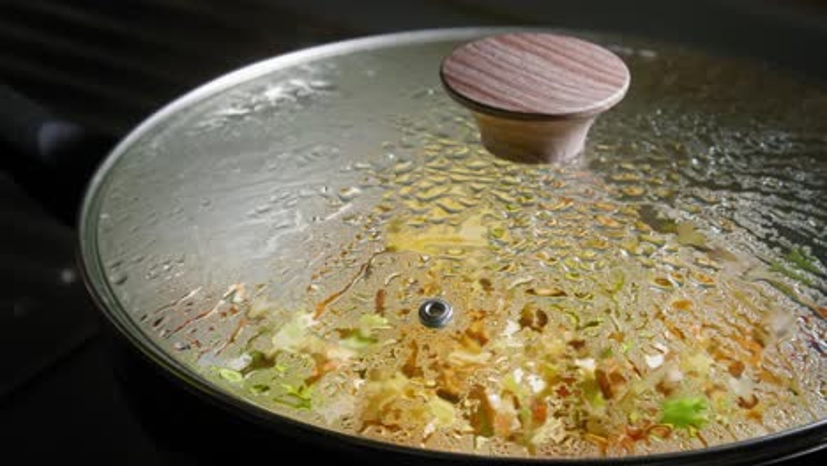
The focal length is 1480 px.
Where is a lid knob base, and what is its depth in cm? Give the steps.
Pixel: (532, 138)
Edges: (481, 136), (584, 142)
Apparent span = sqrt((584 - 481)**2 + (142 - 136)**2) = 103 px
Physical span ~ 3.8 cm
Distance from the camera = focal length * physical span / apparent span = 1480 * 3.8 / 103 = 54.6 cm
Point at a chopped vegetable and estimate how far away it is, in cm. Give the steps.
Pixel: (684, 412)
Edges: (661, 412), (705, 412)
Apparent span = 705 - 661 = 44 px
Physical span ~ 1.4 cm
Distance from the camera = focal length * physical span / apparent span = 1480 * 1.4 / 44 = 47.1 cm
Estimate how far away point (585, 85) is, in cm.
54.8
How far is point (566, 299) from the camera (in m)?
0.509
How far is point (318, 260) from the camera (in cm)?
52.8
